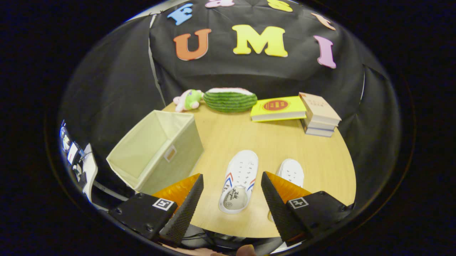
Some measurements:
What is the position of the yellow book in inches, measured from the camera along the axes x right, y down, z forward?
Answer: (9.0, -4.6, 20.5)
